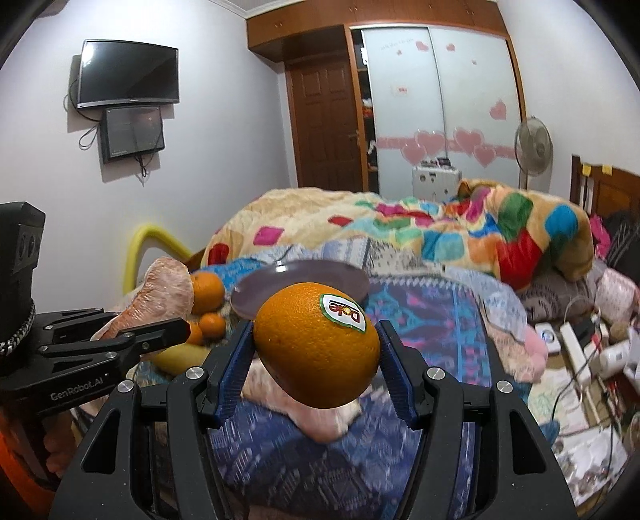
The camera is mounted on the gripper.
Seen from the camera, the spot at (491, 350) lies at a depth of 0.20 metres.
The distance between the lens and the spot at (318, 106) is 2.43 metres.
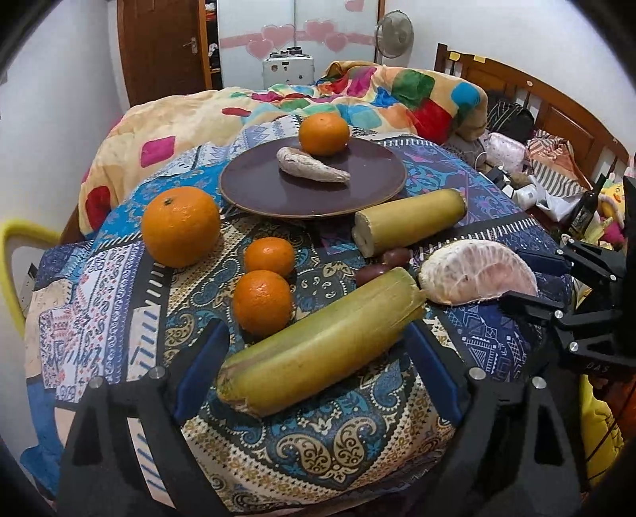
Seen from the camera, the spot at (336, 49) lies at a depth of 1.53 metres.
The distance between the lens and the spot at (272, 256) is 0.15 metres.
